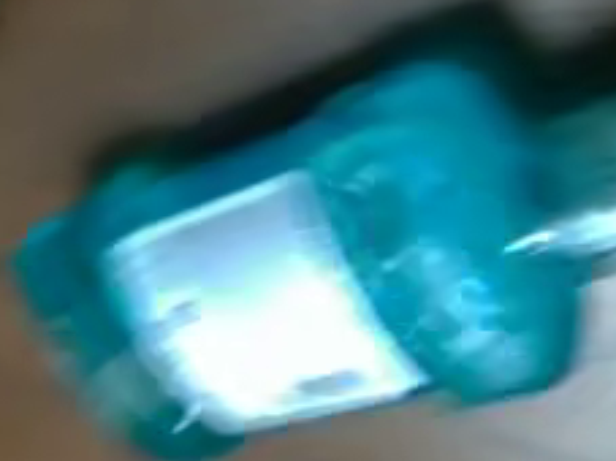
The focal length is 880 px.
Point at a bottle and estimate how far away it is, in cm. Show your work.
Location: (316, 264)
Opposite edges: (328, 74), (465, 402)
Size in pixels = √((465 − 328)² + (402 − 74)²) = 355 px
Real size ≈ 7.6 cm
Distance from the camera = focal length × real size ÷ size in pixels = 880 × 7.6 ÷ 355 = 18.8 cm
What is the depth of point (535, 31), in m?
0.18
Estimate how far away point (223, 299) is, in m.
0.18
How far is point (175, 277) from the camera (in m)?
0.19
